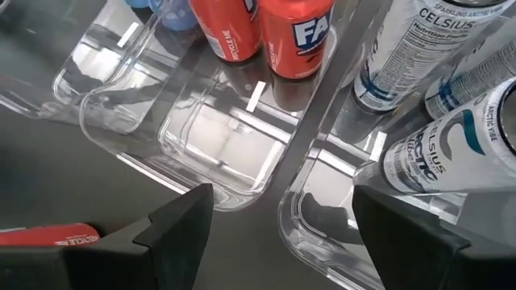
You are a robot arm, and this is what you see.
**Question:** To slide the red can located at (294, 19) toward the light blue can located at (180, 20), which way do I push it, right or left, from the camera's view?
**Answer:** left

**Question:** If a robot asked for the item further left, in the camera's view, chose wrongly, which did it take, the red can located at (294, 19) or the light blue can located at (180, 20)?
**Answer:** the red can

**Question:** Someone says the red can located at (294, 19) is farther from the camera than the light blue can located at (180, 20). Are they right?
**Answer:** no

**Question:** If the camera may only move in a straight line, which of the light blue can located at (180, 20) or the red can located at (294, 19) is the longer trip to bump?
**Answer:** the light blue can

